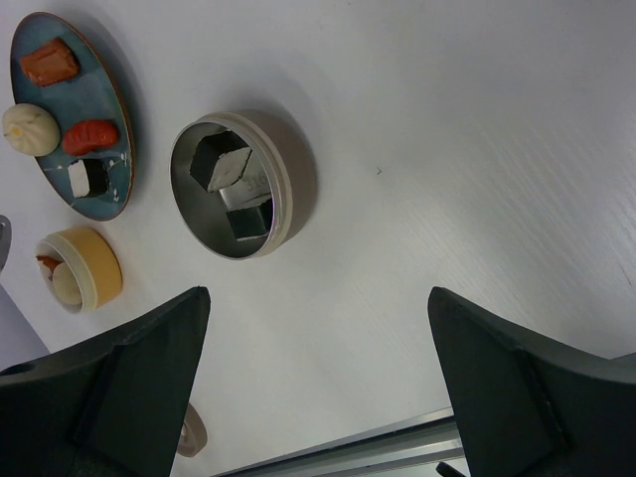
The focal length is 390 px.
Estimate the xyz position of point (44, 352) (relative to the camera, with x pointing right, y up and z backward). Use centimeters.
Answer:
(-60.6, -23.9, -83.9)

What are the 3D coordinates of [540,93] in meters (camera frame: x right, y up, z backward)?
(0.120, 0.082, -0.212)

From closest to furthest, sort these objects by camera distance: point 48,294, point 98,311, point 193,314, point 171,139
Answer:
point 193,314 → point 171,139 → point 98,311 → point 48,294

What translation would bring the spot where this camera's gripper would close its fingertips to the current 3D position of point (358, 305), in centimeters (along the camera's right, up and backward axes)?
(3.3, -3.4, -18.5)

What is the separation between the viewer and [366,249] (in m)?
0.309

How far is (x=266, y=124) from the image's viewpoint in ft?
0.930

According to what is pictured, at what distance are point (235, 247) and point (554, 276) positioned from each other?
23.3 cm

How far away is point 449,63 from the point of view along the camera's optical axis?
230 millimetres

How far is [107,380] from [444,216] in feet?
0.758

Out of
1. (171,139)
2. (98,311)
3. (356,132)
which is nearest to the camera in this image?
(356,132)

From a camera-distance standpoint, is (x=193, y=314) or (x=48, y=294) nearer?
(x=193, y=314)

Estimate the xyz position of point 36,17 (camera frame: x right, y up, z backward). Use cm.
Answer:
(-28.2, 22.2, -38.0)

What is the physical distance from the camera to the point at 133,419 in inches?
3.53

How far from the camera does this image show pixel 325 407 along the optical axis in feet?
1.342

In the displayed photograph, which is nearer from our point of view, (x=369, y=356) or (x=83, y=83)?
(x=369, y=356)

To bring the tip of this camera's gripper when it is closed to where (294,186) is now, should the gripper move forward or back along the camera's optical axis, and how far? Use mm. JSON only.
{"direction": "forward", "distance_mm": 131}

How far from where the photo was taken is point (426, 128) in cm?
25.0

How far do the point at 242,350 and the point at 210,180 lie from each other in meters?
0.225

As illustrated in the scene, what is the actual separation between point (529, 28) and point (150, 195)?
383mm

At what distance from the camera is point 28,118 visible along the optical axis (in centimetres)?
43.4

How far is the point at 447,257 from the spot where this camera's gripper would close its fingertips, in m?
0.155

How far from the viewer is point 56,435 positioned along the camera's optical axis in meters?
0.064

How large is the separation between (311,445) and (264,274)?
218mm

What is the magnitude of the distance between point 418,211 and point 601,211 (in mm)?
106

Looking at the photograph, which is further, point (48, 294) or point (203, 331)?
point (48, 294)

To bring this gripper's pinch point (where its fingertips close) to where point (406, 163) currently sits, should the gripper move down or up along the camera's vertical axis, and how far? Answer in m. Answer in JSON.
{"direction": "up", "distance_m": 0.074}

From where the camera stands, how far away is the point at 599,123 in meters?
0.203
